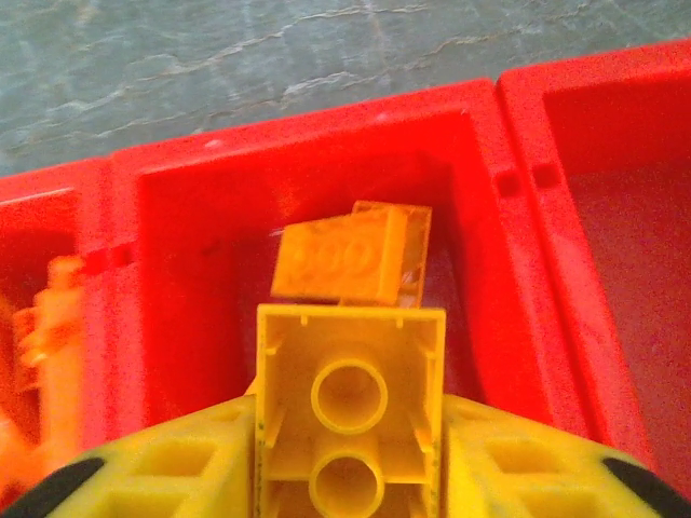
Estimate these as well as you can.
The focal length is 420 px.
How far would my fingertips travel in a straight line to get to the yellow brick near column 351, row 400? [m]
My estimate: 0.013 m.
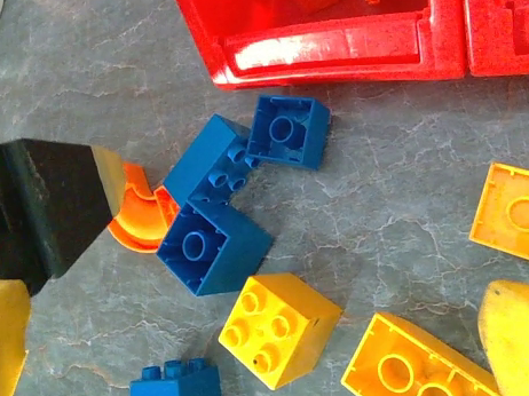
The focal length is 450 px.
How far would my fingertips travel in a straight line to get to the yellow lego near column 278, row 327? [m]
My estimate: 0.092 m.
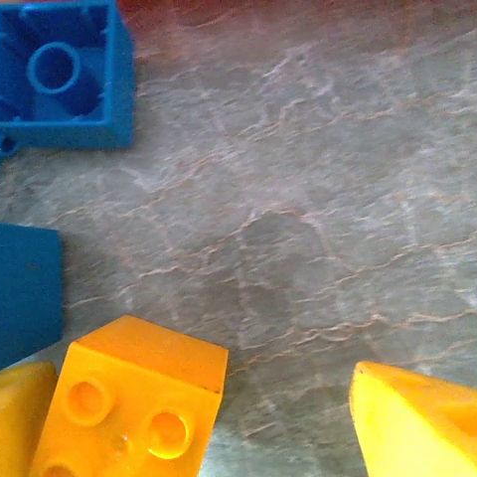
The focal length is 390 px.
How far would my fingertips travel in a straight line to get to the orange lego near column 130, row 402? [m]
My estimate: 0.024 m.
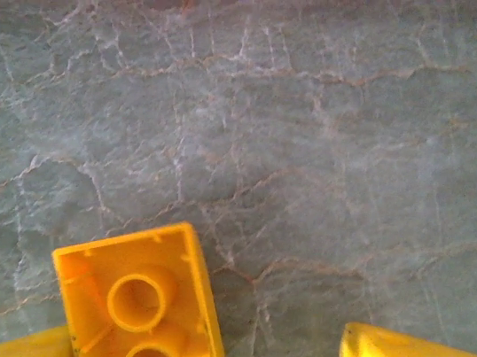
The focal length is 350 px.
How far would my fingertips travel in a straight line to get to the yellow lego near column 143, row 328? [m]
My estimate: 0.024 m.
